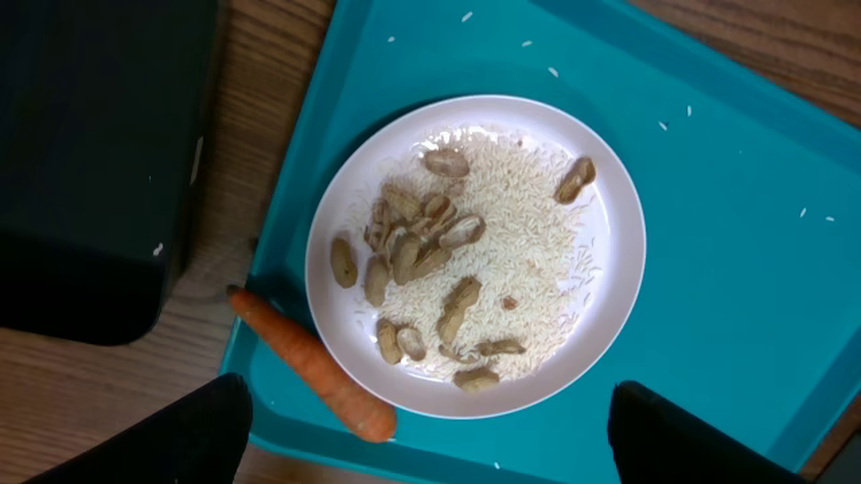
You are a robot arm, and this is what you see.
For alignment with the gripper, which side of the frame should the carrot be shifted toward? right
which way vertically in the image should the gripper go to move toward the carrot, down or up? down
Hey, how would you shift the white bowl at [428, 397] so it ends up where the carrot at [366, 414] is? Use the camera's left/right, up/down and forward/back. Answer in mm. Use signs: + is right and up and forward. [-35, -4, -17]
